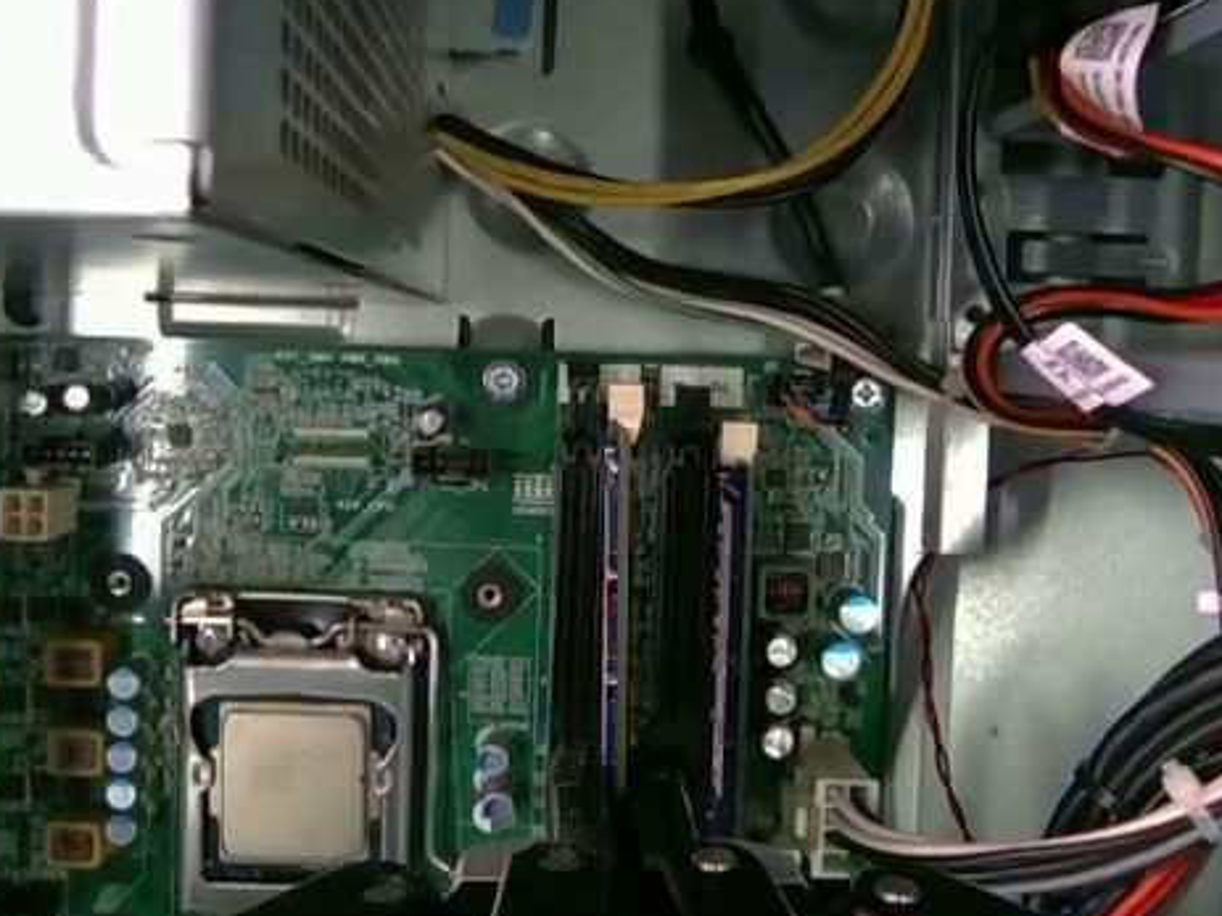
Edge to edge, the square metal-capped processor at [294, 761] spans 31 mm.
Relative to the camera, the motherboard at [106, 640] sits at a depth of 207 mm.
